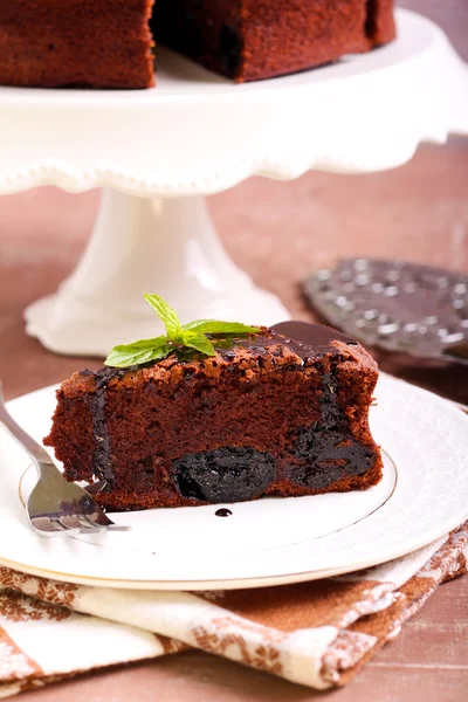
Question: Which is greater in size, the dark chocolate piece located at x=224, y=474 or the chocolate cake slice located at x=225, y=422?
Answer: chocolate cake slice

Question: What is the longest measurement of the green mint leaf located at x=219, y=327, in cm?
Answer: 2.4

Question: Am I right that the chocolate cake slice located at x=225, y=422 is wider than 6.6 cm? True or false?
Answer: false

Question: What's the depth to the dark chocolate piece located at x=224, y=474, in cm?
Answer: 51.8

